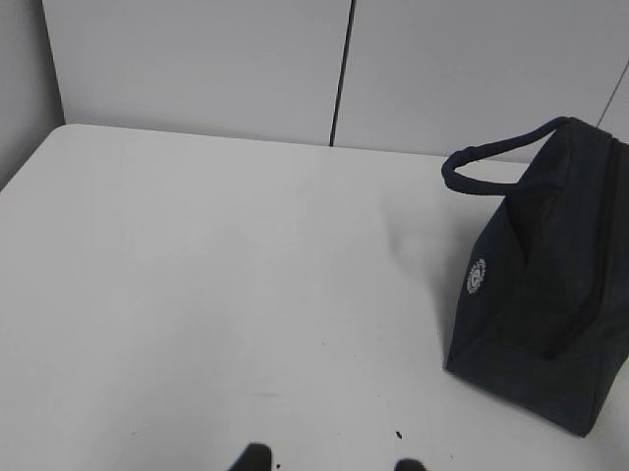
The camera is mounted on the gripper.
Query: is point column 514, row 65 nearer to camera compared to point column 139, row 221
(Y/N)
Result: N
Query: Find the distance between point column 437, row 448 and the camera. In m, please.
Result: 0.36 m
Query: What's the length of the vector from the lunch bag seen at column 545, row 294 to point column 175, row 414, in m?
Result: 0.28 m
